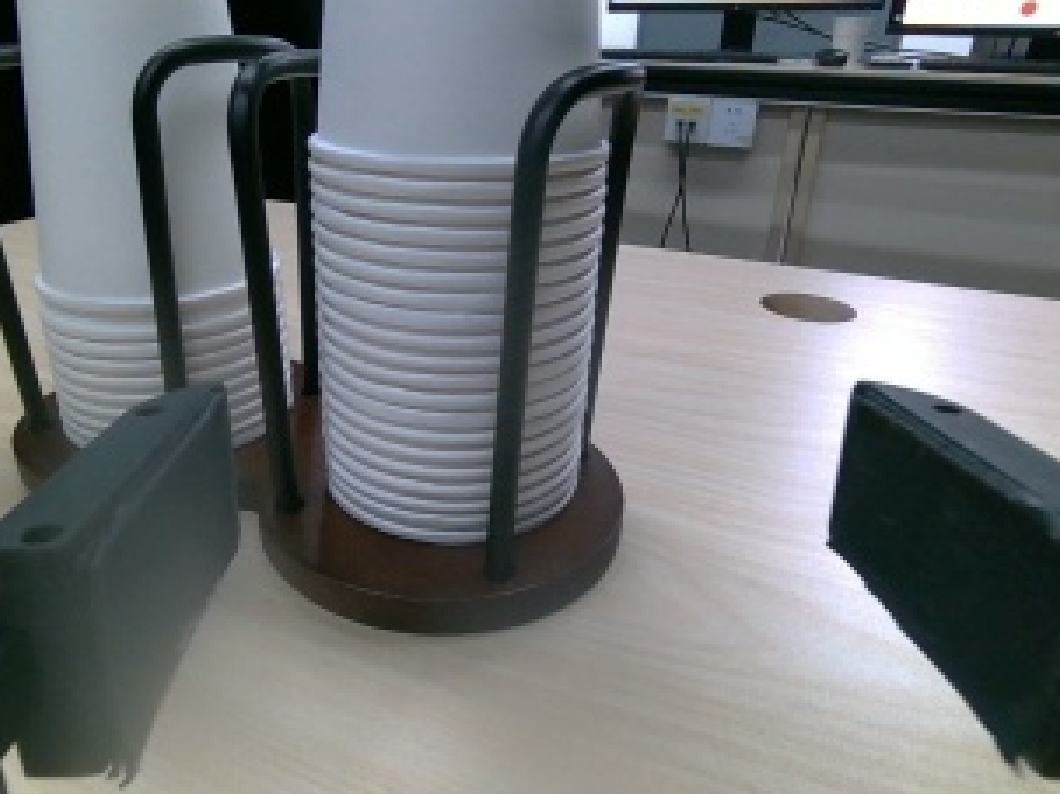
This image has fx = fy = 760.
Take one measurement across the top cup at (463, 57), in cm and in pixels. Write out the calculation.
Real size: about 6.1 cm
Endpoints: (323, 57), (596, 57)
Apparent size = 596 - 323 = 273 px
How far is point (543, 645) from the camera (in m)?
0.18
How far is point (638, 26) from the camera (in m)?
2.03
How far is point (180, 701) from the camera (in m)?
0.17
